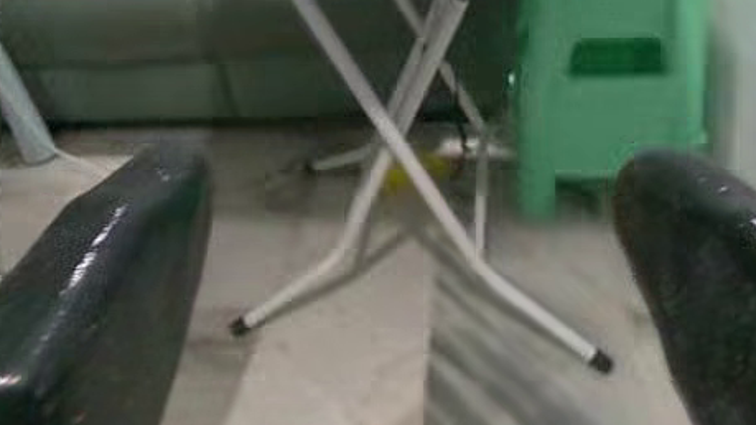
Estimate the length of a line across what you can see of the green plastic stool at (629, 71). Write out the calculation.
True size ≈ 31.2 cm
Edges: (518, 71), (705, 71)
Apparent size = 705 − 518 = 187 px
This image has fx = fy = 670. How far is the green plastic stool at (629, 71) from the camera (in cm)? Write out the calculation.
Depth = focal length × true size / apparent size = 670 × 31.2 / 187 = 111.8 cm
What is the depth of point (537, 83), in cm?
117.1
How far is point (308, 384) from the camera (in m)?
1.008
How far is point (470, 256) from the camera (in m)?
1.000
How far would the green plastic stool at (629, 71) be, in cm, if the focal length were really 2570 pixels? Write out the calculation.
Depth = focal length × true size / apparent size = 2570 × 31.2 / 187 = 428.8 cm
